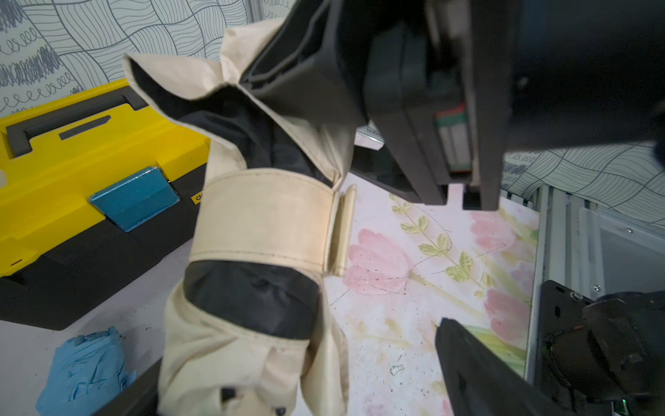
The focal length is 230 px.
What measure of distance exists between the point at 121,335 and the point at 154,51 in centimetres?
46.5

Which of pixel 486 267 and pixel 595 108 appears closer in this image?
pixel 595 108

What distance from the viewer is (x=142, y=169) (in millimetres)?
255

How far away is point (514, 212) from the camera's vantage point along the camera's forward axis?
1.408 ft

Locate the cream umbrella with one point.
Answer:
(259, 222)

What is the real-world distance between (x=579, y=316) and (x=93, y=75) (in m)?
0.820

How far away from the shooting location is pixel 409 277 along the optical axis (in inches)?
13.96

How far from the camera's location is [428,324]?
317 mm

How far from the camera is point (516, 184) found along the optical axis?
0.500m

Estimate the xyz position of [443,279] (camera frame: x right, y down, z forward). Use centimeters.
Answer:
(17.6, 10.9, 35.4)

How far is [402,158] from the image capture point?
0.071 m

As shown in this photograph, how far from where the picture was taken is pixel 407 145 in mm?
64

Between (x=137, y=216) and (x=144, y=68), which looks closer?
(x=144, y=68)

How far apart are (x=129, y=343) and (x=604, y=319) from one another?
514mm

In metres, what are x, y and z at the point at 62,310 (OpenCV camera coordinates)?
(-0.319, 0.121, 0.280)

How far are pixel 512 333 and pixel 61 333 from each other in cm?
59.0

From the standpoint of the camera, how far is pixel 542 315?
31.7 centimetres
